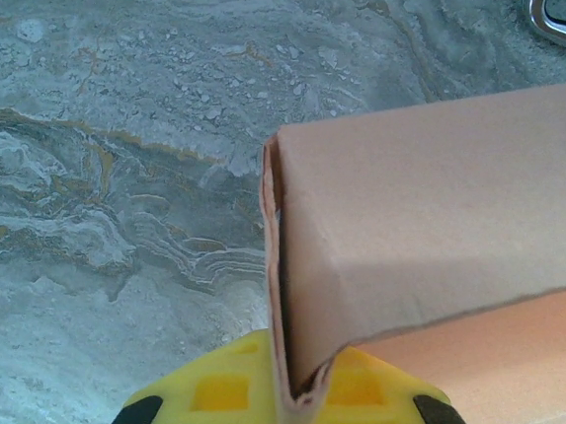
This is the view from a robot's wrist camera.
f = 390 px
From where this photo was taken, how far away is pixel <444, 42>? Reply in plain English. Answer: Pixel <444, 42> sits about 0.178 m away.
Say how far pixel <466, 31> is from pixel <133, 11>. Reply in plain English. Answer: approx 0.150 m
So how far away from us is pixel <229, 105> in this picture? Reply in plain English. Answer: Approximately 0.165 m.
